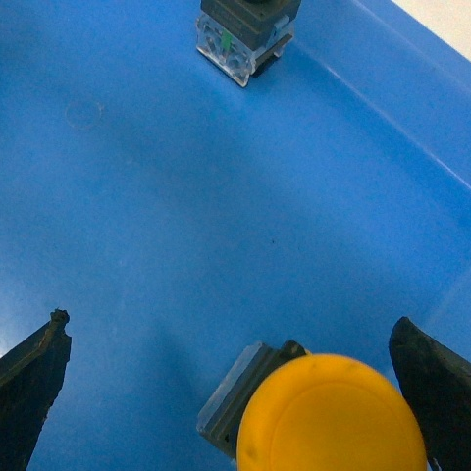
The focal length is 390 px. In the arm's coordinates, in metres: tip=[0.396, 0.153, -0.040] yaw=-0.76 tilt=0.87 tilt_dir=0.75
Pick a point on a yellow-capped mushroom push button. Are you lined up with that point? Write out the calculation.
Yellow-capped mushroom push button: at (331, 412)
Going straight down, the gripper lands at: (206, 347)
Gap right in the image ≈ 0.017 m
Gap up in the image ≈ -0.017 m
Image right, in the arm's axes = (cos(yaw), sin(yaw)) = (cos(-0.76), sin(-0.76)) = (0.725, -0.689)
Image up, in the arm's axes = (-sin(yaw), cos(yaw)) = (0.689, 0.725)
Move = gap right × image right + gap up × image up = 0.017 × (0.725, -0.689) + (-0.017) × (0.689, 0.725) = (0.001, -0.024) m
Goal = tip + move = (0.396, 0.153) + (0.001, -0.024) = (0.397, 0.129) m
Distance to move = √(0.001² + (-0.024)²) = 0.024 m
Lined up (within 0.02 m)? 0.024 ≥ 0.02, so no
